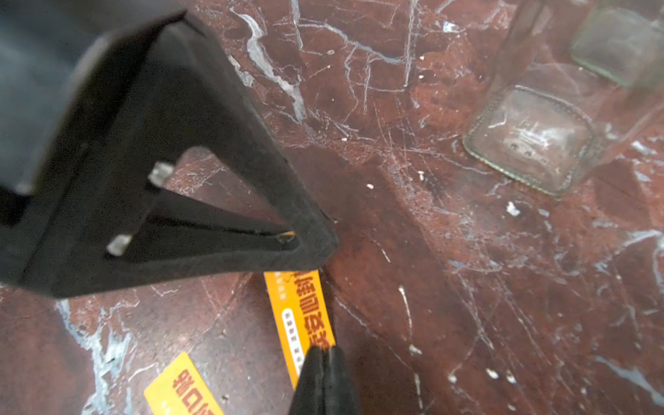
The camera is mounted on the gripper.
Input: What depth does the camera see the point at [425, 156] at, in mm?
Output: 157
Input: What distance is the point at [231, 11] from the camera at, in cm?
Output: 22.3
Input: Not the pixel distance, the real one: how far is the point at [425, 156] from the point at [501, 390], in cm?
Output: 9.6
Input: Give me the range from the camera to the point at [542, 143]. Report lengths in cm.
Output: 15.4
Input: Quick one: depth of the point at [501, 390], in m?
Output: 0.115
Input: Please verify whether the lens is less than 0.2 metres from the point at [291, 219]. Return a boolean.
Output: true
